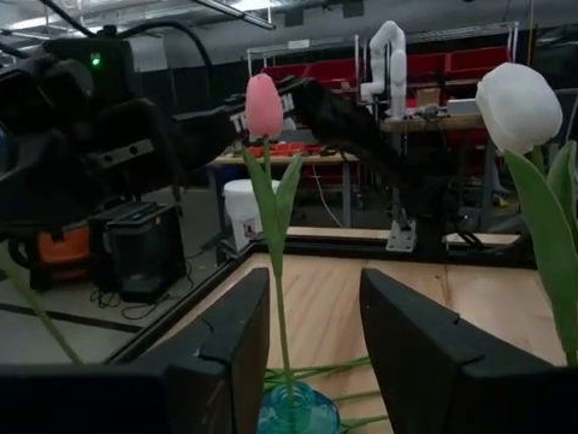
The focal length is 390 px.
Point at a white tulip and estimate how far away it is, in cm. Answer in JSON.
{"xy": [518, 106], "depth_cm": 18.1}
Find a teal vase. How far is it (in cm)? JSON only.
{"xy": [295, 408], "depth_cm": 29.7}
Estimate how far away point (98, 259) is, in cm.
262.5
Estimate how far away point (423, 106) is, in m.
2.808
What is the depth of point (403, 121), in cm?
264.0
